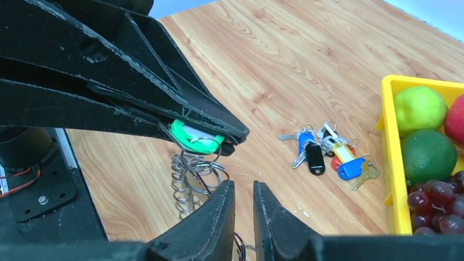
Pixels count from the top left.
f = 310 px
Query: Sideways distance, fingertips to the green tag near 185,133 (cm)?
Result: Best guess: 2 centimetres to the left.
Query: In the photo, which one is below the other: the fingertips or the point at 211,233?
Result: The point at 211,233 appears below the fingertips in the photo.
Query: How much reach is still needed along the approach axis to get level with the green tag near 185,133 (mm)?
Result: 7 millimetres in the pointing direction.
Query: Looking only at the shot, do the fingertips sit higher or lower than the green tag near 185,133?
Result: The fingertips are lower in the shot.
